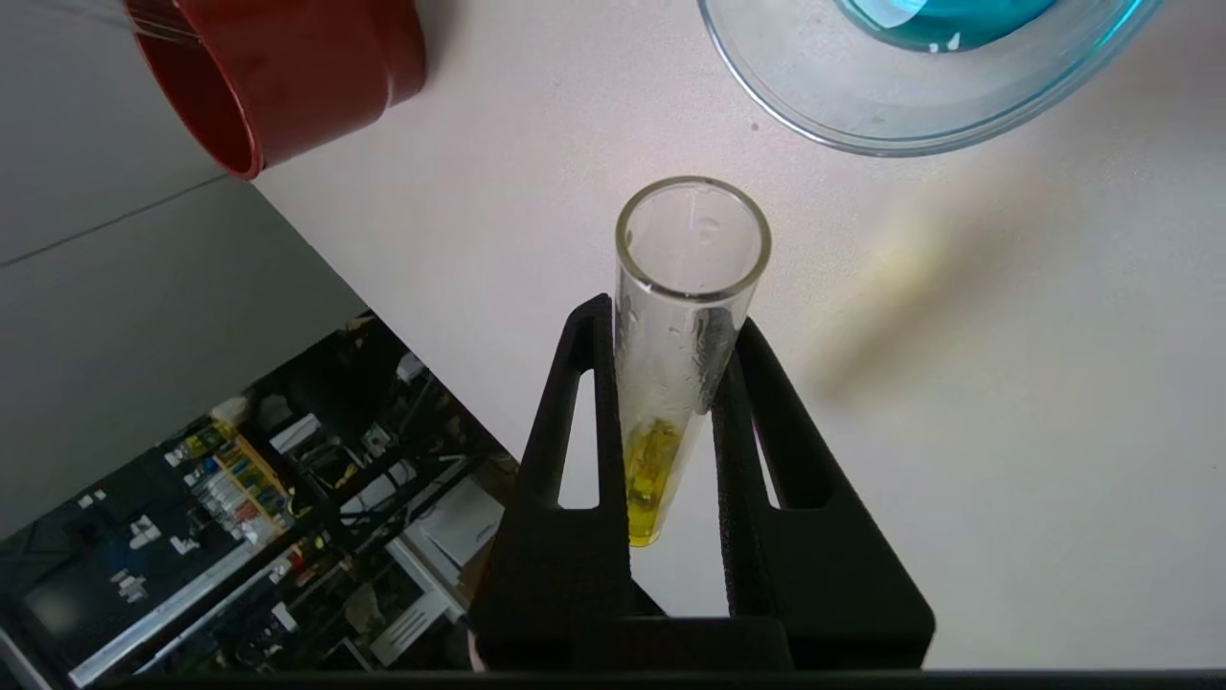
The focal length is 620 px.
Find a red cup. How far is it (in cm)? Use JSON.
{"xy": [304, 65], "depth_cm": 23.7}
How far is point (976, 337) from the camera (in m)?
0.187
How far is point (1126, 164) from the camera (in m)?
0.141
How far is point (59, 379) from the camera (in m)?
0.577
